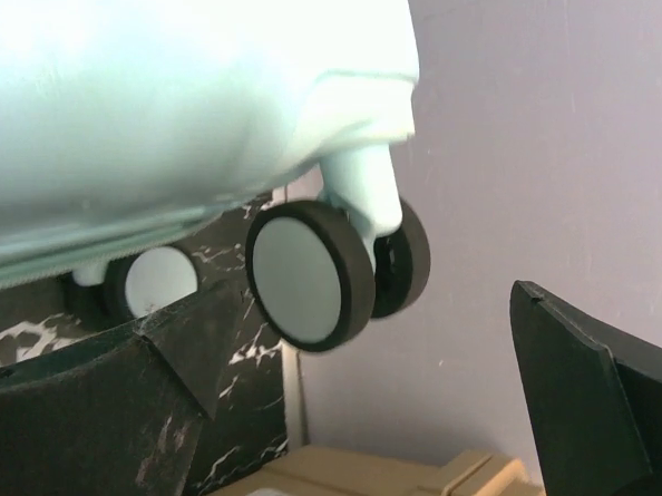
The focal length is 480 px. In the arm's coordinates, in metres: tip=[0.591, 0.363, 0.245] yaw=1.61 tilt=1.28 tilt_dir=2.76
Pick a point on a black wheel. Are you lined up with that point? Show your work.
Black wheel: at (401, 250)
Where the gripper would land, going straight down: (335, 292)
Offset right in the picture ~ 0.024 m
Offset up in the picture ~ 0.016 m
Picture right, in the arm's axes = (cos(yaw), sin(yaw)) = (cos(1.61), sin(1.61)) = (-0.039, 0.999)
Picture up, in the arm's axes = (-sin(yaw), cos(yaw)) = (-0.999, -0.039)
Move = offset right * picture right + offset up * picture up = 0.024 * (-0.039, 0.999) + 0.016 * (-0.999, -0.039) = (-0.017, 0.023) m
New position = tip + move = (0.591, 0.363) + (-0.017, 0.023) = (0.574, 0.386) m
Length of the move = sqrt((-0.017)**2 + 0.023**2) = 0.029 m
Lined up (within 0.02 m)? 0.029 >= 0.02, so no
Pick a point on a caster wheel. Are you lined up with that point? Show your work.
Caster wheel: at (152, 278)
Where the gripper would land, going straight down: (335, 292)
Offset right in the picture ~ 0.026 m (as if seen from straight overhead; perspective puts the point's pixel left of the landing spot)
Offset up in the picture ~ 0.017 m
Picture right, in the arm's axes = (cos(yaw), sin(yaw)) = (cos(1.61), sin(1.61)) = (-0.039, 0.999)
Picture up, in the arm's axes = (-sin(yaw), cos(yaw)) = (-0.999, -0.039)
Move = offset right * picture right + offset up * picture up = 0.026 * (-0.039, 0.999) + 0.017 * (-0.999, -0.039) = (-0.018, 0.025) m
New position = tip + move = (0.591, 0.363) + (-0.018, 0.025) = (0.573, 0.388) m
Length of the move = sqrt((-0.018)**2 + 0.025**2) = 0.031 m
Lined up (within 0.02 m)? 0.031 >= 0.02, so no
